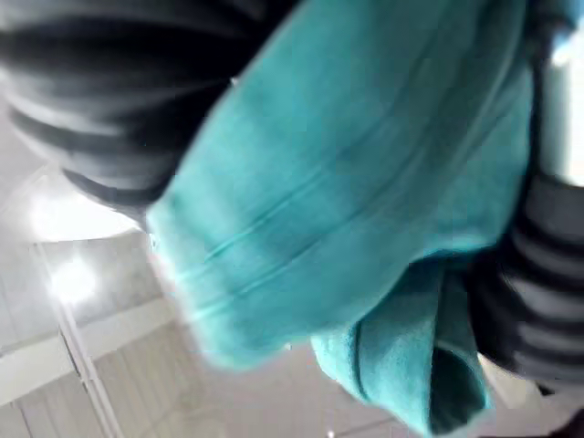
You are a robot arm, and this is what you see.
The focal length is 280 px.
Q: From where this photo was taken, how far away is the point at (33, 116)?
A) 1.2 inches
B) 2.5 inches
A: B
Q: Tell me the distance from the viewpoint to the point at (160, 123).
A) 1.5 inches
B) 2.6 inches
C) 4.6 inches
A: B
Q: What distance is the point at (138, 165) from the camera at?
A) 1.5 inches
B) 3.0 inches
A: B
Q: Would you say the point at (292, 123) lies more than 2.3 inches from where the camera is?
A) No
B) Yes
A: B
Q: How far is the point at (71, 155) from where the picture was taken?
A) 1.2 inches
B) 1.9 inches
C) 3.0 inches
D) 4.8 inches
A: C
